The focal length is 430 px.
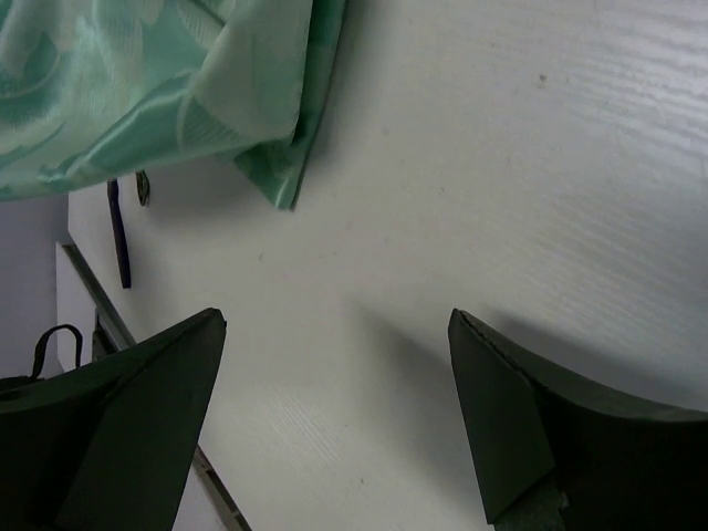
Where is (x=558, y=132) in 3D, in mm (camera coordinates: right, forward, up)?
(68, 143, 47)

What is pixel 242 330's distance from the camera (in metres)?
0.304

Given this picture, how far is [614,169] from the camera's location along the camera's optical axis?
0.435 feet

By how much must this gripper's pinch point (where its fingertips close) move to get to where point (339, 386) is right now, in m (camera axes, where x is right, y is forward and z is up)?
(-0.002, 0.088, -0.046)

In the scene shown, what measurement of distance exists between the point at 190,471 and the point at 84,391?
1.181 feet

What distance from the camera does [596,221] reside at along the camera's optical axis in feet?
0.451

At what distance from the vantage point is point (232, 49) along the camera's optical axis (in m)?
0.175

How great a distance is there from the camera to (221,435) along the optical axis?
13.58 inches

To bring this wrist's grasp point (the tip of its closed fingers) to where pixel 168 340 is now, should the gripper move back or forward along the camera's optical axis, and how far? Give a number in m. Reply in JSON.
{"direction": "back", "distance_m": 0.039}

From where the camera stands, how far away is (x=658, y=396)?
0.430ft

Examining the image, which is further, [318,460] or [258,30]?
[318,460]

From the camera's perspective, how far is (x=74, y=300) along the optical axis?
61.5cm

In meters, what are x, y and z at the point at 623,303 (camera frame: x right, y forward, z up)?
(0.085, 0.135, -0.010)

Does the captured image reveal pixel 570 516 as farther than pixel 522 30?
No

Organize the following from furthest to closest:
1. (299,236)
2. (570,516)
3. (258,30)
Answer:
(299,236) → (258,30) → (570,516)

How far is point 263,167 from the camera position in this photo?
0.254 meters

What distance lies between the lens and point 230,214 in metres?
0.298

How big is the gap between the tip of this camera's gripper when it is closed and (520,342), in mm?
70

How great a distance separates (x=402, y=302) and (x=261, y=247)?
0.115 m

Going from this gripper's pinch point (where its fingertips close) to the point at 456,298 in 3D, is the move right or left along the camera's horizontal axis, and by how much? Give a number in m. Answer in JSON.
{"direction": "right", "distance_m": 0.048}

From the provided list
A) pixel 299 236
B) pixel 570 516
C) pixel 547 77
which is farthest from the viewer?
pixel 299 236

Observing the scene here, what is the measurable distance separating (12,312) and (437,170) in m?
0.755

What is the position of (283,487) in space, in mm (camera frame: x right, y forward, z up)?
(-47, 288, -144)

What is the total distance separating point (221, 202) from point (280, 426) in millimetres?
158

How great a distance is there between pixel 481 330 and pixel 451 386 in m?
0.072

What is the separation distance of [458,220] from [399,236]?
0.031 metres

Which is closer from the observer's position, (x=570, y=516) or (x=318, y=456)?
(x=570, y=516)
